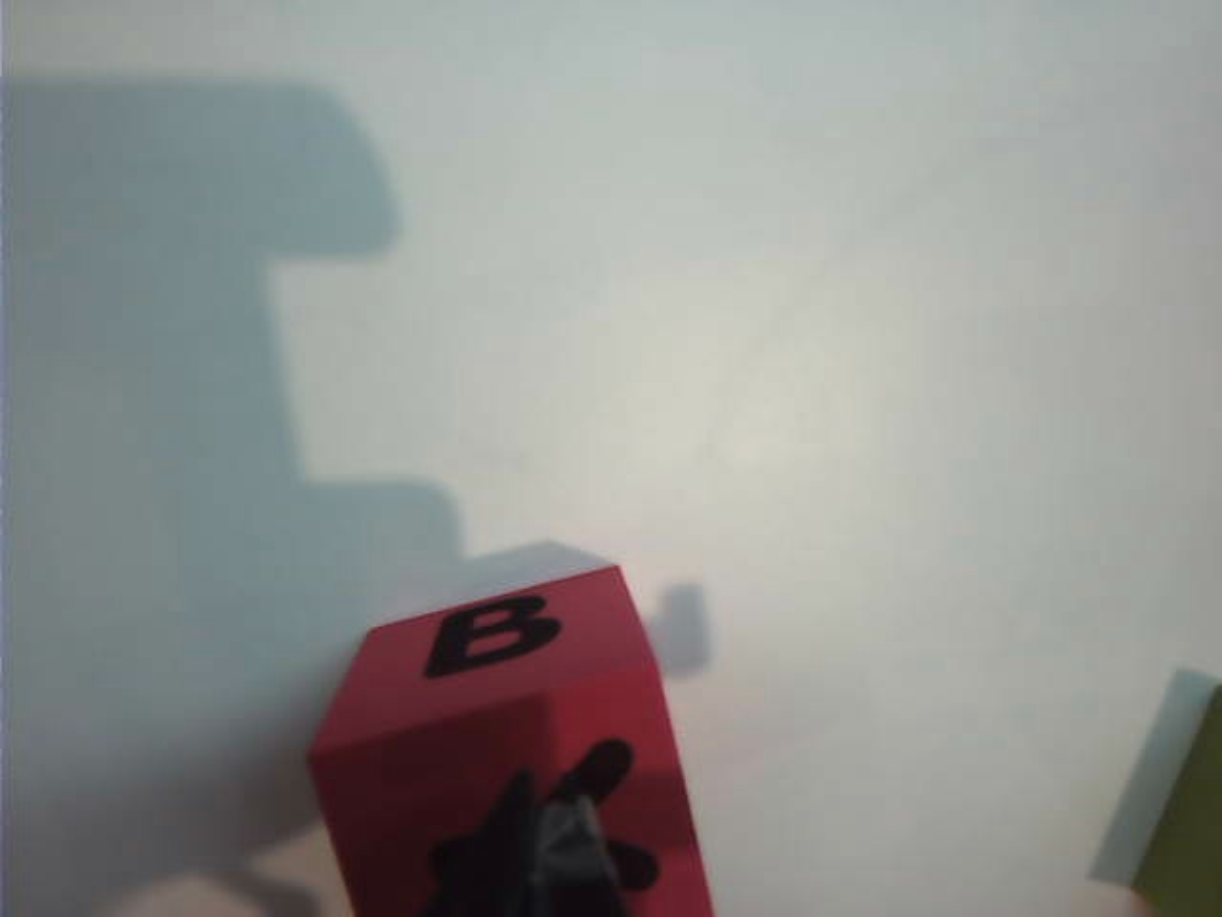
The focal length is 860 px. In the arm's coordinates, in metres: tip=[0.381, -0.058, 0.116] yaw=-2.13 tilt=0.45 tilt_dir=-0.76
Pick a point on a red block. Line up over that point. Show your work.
Red block: pixel (464, 696)
Going straight down, the gripper lands at: (543, 712)
Gap right in the picture ≈ -0.011 m
Gap up in the picture ≈ 0.001 m
Picture right, in the arm's axes = (cos(yaw), sin(yaw)) = (cos(-2.13), sin(-2.13)) = (-0.531, -0.848)
Picture up, in the arm's axes = (-sin(yaw), cos(yaw)) = (0.848, -0.531)
Move = gap right * picture right + gap up * picture up = -0.011 * (-0.531, -0.848) + 0.001 * (0.848, -0.531) = (0.007, 0.009) m
Target = tip + move = (0.381, -0.058) + (0.007, 0.009) = (0.388, -0.049) m
Length of the move = sqrt(0.007^2 + 0.009^2) = 0.011 m
Already lined up (within 0.02 m)? 0.011 < 0.02, so yes
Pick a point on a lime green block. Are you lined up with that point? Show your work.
Lime green block: pixel (1180, 868)
Going straight down, the gripper lands at: (543, 712)
Gap right in the picture ≈ 0.138 m
Gap up in the picture ≈ -0.053 m
Picture right, in the arm's axes = (cos(yaw), sin(yaw)) = (cos(-2.13), sin(-2.13)) = (-0.531, -0.848)
Picture up, in the arm's axes = (-sin(yaw), cos(yaw)) = (0.848, -0.531)
Move = gap right * picture right + gap up * picture up = 0.138 * (-0.531, -0.848) + (-0.053) * (0.848, -0.531) = (-0.118, -0.089) m
Target = tip + move = (0.381, -0.058) + (-0.118, -0.089) = (0.263, -0.147) m
Length of the move = sqrt((-0.118)^2 + (-0.089)^2) = 0.148 m
Lined up (within 0.02 m)? 0.148 >= 0.02, so no
